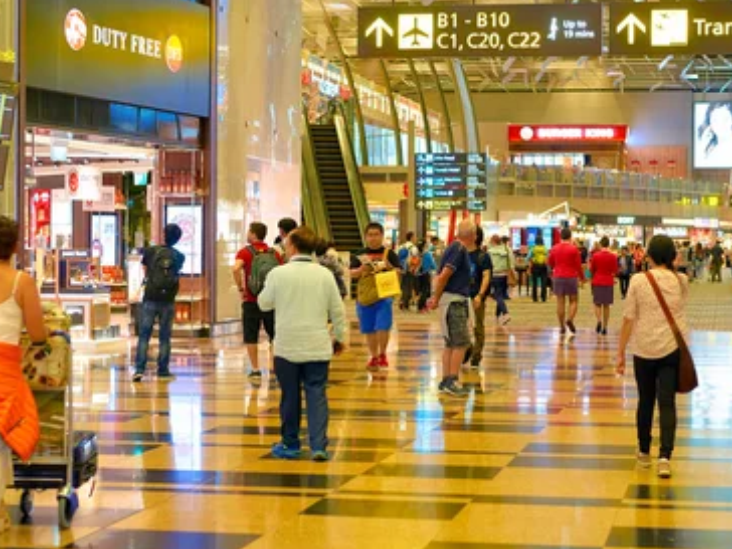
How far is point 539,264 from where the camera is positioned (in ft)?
140

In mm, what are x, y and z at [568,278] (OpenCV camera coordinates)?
(3226, 64, 25950)

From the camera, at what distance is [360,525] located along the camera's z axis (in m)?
8.13

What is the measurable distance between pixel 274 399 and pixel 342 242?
24.9 m

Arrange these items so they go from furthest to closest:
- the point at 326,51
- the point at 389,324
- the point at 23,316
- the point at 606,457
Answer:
the point at 326,51 → the point at 389,324 → the point at 606,457 → the point at 23,316

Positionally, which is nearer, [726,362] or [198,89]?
[726,362]

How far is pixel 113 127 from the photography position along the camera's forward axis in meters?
21.9

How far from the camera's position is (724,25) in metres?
23.4

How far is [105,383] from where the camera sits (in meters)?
16.3

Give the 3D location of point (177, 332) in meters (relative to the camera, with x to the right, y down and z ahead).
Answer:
(-2.76, 0.86, 24.03)

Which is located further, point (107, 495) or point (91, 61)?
point (91, 61)

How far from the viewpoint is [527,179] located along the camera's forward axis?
60.9 metres

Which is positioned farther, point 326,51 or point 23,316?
point 326,51

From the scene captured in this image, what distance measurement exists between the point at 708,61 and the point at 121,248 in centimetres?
5300

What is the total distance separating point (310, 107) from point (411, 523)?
3545cm

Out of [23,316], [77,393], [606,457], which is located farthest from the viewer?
[77,393]

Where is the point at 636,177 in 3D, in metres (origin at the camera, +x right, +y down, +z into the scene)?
(11.98, -4.28, 71.93)

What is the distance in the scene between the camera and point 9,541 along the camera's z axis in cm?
777

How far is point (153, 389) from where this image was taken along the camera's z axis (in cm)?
1559

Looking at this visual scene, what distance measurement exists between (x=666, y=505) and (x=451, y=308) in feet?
21.7

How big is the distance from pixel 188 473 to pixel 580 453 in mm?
2751

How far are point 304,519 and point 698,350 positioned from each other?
1449 centimetres

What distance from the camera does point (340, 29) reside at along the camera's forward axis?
202ft
